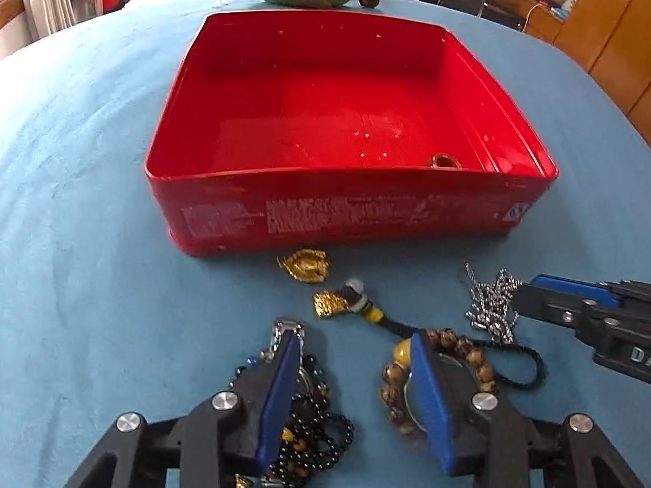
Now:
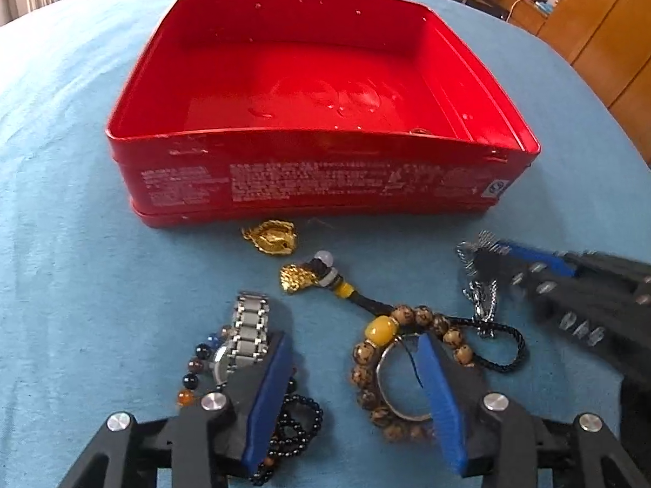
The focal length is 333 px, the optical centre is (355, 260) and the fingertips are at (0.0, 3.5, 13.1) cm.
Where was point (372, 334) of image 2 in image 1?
[400, 356]
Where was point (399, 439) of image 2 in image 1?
[424, 453]
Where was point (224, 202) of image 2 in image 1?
[260, 234]
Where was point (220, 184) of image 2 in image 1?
[256, 218]
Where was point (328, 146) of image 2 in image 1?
[356, 182]
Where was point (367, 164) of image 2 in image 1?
[393, 197]
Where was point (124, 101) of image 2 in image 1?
[158, 136]
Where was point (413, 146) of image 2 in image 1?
[437, 178]
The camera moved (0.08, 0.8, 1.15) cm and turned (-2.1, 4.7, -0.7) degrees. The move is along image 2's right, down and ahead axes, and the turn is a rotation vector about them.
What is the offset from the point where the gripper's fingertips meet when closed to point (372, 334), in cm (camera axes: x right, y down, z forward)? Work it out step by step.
Match in image 1: (400, 356)
Lens distortion: small
With the camera's turn undone = (400, 356) rotated by (2.1, -4.7, 0.7) degrees = (371, 343)
Parallax in y = 343 - 334 = 9 px, too small to triangulate
Depth by eye ≈ 16.2 cm
Right of the camera = (x - centre x) · depth / focal length = (372 - 355) · 16.2 / 333 = 0.8 cm
Down from the camera = (y - centre y) · depth / focal length = (334 - 260) · 16.2 / 333 = 3.6 cm
Offset = (right, down, depth) - fingertips = (0.8, 3.6, 16.2) - (0.0, 3.5, 13.1) = (0.8, 0.1, 3.1) cm
Is that point where the fingertips would close? no
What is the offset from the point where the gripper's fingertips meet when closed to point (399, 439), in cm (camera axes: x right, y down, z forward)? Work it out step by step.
Match in image 1: (424, 453)
Lens distortion: too large to triangulate
Depth by eye ≈ 14.5 cm
Right of the camera ≈ 2.1 cm
Down from the camera ≈ 8.8 cm
Offset = (right, down, depth) - fingertips = (2.1, 8.8, 14.5) - (0.0, 3.5, 13.1) = (2.1, 5.3, 1.4) cm
Is that point where the fingertips would close? no
